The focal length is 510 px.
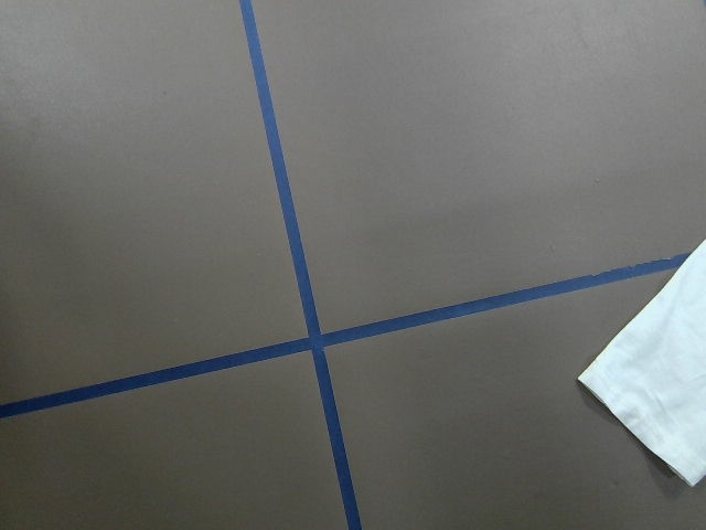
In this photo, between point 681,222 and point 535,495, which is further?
point 681,222

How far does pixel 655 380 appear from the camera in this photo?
411 mm

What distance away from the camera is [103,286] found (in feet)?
1.36

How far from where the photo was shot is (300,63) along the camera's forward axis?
0.44 metres

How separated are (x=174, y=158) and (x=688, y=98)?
442mm

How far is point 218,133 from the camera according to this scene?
1.410 ft

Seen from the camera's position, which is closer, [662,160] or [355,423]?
[355,423]

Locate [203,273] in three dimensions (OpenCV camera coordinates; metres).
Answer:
(-0.122, 0.004, 0.416)

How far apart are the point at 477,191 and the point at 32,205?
14.44 inches

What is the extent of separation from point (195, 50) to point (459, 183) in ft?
0.82

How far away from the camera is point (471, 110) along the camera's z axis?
1.431ft

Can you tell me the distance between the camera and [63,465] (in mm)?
397

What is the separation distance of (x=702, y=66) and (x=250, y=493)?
0.52 m

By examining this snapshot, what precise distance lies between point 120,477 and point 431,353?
261mm

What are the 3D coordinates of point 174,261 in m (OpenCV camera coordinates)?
(-0.145, -0.006, 0.417)

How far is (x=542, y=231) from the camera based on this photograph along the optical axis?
42.5cm

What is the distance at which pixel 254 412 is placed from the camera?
15.92 inches

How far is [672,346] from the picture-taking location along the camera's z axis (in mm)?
414

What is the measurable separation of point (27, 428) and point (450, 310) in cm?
34.7

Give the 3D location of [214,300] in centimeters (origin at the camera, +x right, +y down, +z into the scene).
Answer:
(-11.2, 2.6, 41.4)
